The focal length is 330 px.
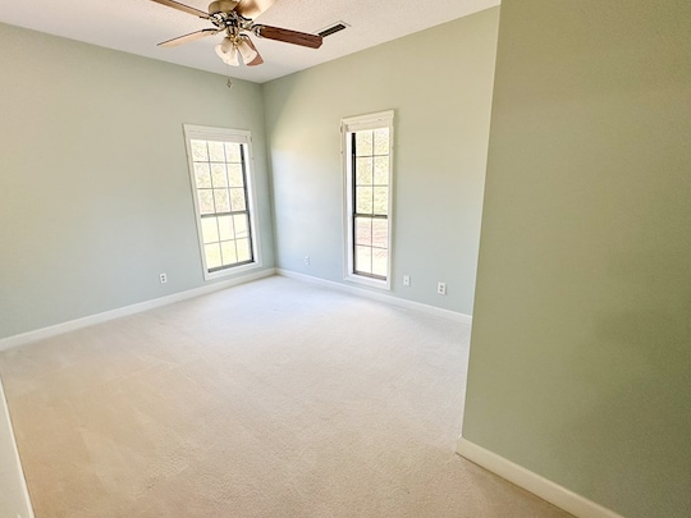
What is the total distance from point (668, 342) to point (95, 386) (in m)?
3.39

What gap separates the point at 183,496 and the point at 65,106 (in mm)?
3606

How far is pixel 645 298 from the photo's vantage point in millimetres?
1186

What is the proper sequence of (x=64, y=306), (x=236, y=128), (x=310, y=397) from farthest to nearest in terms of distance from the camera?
(x=236, y=128) > (x=64, y=306) > (x=310, y=397)

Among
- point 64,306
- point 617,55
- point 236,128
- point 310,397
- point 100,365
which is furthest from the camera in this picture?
point 236,128

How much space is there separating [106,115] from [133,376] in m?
2.68

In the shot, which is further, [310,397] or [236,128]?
[236,128]

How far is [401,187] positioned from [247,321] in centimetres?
225

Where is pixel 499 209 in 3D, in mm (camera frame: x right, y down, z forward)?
(672, -216, 1434)

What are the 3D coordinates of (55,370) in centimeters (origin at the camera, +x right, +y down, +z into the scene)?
(-241, 93, 267)

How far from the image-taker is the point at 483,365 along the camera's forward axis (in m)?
1.62

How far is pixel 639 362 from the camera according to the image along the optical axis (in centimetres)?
123

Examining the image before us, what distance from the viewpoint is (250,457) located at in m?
1.80

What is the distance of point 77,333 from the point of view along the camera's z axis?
334 centimetres

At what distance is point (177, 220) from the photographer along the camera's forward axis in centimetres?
409

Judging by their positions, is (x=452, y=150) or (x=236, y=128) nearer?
(x=452, y=150)

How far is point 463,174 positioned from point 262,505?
9.92 feet

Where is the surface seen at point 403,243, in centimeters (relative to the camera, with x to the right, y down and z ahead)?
(67, -17, 376)

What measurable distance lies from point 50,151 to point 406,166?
11.4 feet

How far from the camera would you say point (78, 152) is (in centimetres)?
328

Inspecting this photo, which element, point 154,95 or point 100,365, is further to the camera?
point 154,95

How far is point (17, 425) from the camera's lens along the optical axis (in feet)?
6.70

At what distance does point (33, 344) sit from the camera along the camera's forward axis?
3099 mm
